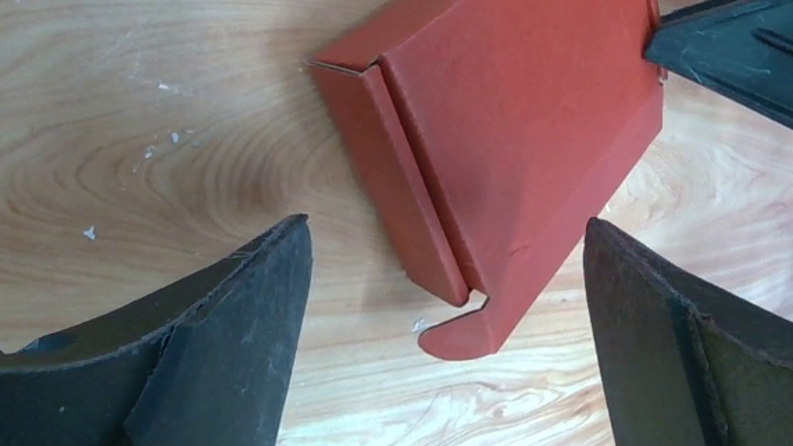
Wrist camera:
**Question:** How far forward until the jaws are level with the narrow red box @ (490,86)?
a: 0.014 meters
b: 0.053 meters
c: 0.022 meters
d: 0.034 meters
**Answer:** d

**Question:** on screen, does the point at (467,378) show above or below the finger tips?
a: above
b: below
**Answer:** b

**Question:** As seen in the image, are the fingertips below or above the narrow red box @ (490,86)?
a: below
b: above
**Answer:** a

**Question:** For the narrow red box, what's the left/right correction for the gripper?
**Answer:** 0.012 meters right

